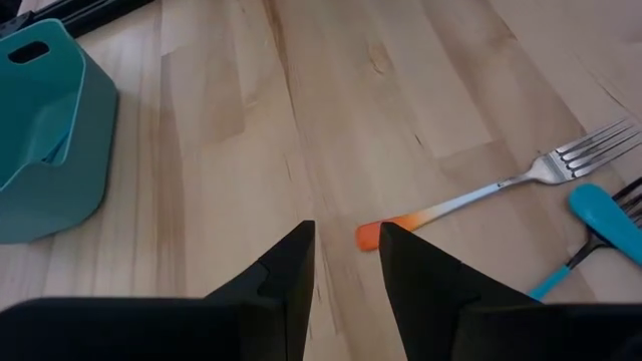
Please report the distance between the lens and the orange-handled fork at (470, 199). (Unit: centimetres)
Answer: The camera is 20.4 centimetres from the orange-handled fork at (470, 199).
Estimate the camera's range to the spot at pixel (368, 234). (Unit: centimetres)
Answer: The depth is 21.7 centimetres.
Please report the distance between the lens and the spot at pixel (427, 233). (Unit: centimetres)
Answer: I'd estimate 20.8 centimetres.
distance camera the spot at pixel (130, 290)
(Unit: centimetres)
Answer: 25.6 centimetres from the camera.
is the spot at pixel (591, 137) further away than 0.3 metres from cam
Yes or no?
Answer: no
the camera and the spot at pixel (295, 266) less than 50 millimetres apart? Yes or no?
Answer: no
